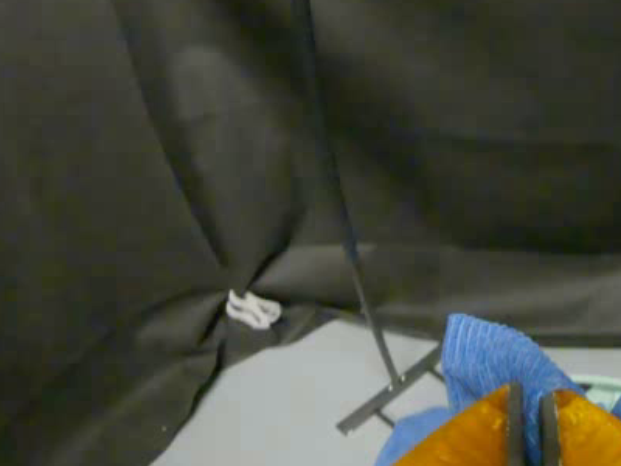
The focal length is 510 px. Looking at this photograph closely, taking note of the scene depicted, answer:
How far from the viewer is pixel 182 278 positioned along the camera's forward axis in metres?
1.040

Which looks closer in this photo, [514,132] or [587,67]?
[587,67]

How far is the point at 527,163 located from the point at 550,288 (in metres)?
0.287

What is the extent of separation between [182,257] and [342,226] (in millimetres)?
455

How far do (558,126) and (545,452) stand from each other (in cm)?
58.1

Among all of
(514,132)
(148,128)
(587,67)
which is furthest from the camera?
(148,128)

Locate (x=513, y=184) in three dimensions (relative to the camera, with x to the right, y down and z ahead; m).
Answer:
(0.287, -0.079, 0.662)

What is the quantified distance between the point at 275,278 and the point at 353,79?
530 mm

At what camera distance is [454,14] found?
52.1cm

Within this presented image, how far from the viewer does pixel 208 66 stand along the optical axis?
77.8 cm

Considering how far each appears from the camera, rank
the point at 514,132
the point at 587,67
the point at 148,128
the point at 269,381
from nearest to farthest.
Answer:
the point at 587,67, the point at 514,132, the point at 148,128, the point at 269,381

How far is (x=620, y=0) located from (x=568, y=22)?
6.9cm

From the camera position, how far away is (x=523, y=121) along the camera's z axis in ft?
1.911

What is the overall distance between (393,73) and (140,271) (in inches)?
26.35

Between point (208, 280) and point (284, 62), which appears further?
point (208, 280)

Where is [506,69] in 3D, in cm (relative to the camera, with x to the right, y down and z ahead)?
(23.0, -22.9, 54.0)

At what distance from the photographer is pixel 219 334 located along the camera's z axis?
111.2 centimetres

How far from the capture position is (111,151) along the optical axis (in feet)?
2.742

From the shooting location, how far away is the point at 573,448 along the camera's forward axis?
0.097 m

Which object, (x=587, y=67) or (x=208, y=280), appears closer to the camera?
(x=587, y=67)

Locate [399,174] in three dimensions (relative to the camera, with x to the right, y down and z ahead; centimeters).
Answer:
(13.3, -9.8, 73.0)

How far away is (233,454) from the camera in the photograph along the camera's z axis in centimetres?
98.2

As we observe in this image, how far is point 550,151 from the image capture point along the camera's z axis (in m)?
0.598
